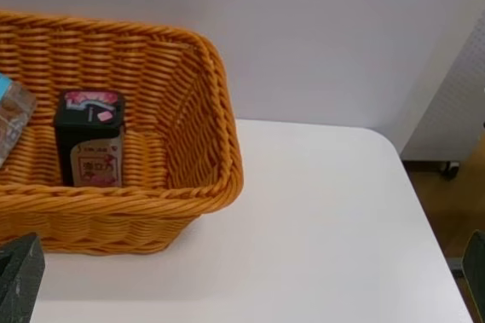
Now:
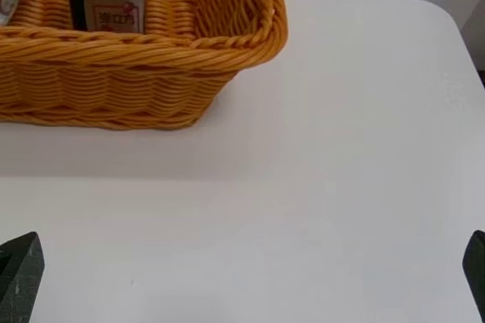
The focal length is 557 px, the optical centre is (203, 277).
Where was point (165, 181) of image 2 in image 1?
[141, 302]
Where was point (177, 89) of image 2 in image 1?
[150, 227]
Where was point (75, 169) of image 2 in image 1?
[61, 292]
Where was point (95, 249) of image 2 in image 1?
out of view
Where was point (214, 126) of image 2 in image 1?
[184, 249]
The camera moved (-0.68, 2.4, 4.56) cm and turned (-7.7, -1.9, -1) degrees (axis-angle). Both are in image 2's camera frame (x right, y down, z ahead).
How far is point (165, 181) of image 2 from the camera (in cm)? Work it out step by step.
In image 1: (141, 302)
Lens distortion: small
Corrected for the turn = (141, 302) rotated by (7.7, 1.9, 1) degrees = (160, 226)
Disparity in y = 226 − 181 = 45 px
Pixels from centre = 226 − 277 = -51 px
Depth = (focal length × move down − pixels from centre × move ahead) / disparity = (557 × 2.4 − (-51) × 4.56) / 45 = (1336.8 − (-232.56)) / 45 = 1569.36 / 45 = 34.9 cm
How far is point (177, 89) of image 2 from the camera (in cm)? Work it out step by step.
In image 1: (150, 227)
Lens distortion: small
Corrected for the turn = (150, 227) rotated by (7.7, 1.9, 1) degrees = (169, 150)
Disparity in y = 150 − 89 = 61 px
Pixels from centre = 150 − 277 = -127 px
Depth = (focal length × move down − pixels from centre × move ahead) / disparity = (557 × 2.4 − (-127) × 4.56) / 61 = (1336.8 − (-579.12)) / 61 = 1915.92 / 61 = 31.4 cm
